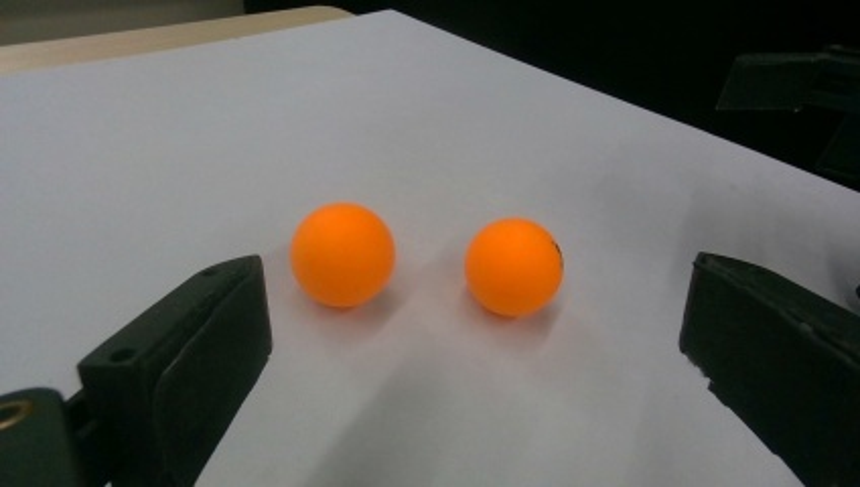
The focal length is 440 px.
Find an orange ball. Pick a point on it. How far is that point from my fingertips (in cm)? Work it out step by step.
Where the fingertips would meet: pixel (470, 268), depth ≈ 11.2 cm
Orange ball: pixel (341, 248), depth ≈ 15.5 cm
Ahead = object depth - fingertip depth = 15.5 - 11.2 = 4.3 cm
Right of the fingertips ≈ -4.1 cm
Down from the fingertips ≈ -0.5 cm
Straight-line distance = √(ahead² + right² + down²) = √(4.3² + (-4.1)² + (-0.5)²) = 6.0 cm
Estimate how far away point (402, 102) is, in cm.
32.4
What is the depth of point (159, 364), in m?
0.056
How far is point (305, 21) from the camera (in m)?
0.483
